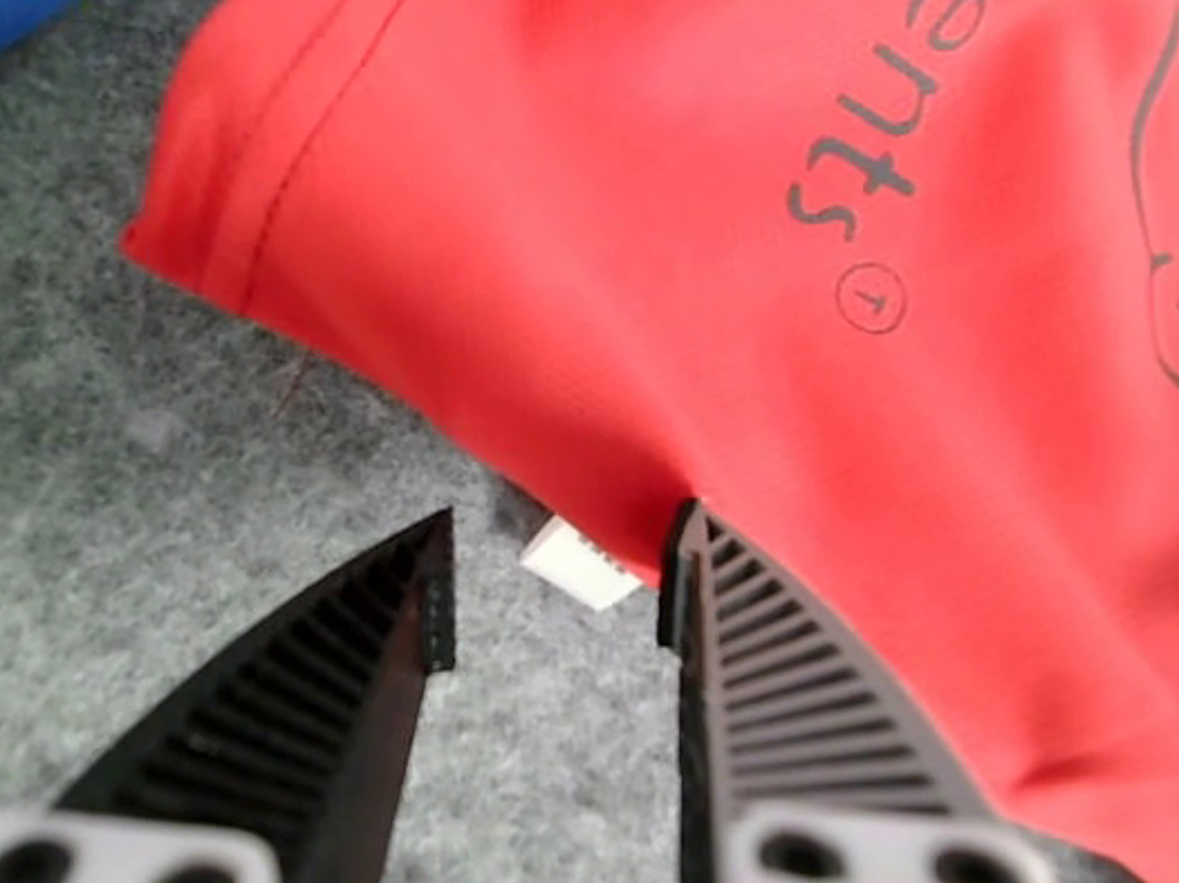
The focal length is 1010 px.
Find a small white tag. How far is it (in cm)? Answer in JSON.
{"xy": [577, 559], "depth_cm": 14.5}
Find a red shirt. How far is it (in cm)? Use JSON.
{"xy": [729, 189], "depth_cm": 14.6}
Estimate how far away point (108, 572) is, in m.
0.139
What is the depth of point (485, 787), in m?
0.145
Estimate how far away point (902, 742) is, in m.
0.085
